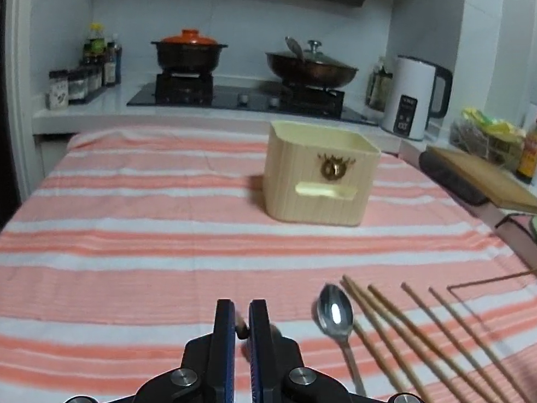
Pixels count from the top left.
distance from camera to the cream utensil box @ (318, 176) - 19 inches.
the cream utensil box @ (318, 176) width - 6 inches.
the wooden chopstick @ (433, 292) distance from viewpoint - 15 inches.
range to the long metal spoon @ (333, 310) - 13 inches.
